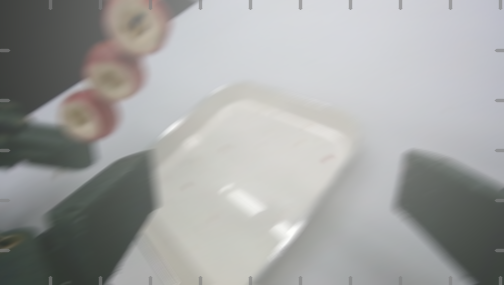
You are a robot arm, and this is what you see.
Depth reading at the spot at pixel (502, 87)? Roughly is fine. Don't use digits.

Seventeen centimetres.

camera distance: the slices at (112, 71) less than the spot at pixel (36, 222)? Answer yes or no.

Yes.

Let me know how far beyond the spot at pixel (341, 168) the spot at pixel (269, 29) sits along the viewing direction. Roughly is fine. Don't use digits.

Twenty centimetres.

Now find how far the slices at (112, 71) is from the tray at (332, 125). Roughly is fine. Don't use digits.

Fourteen centimetres.

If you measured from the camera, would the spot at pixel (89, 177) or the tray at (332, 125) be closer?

The tray at (332, 125).

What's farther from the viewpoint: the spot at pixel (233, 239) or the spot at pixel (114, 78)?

The spot at pixel (233, 239).

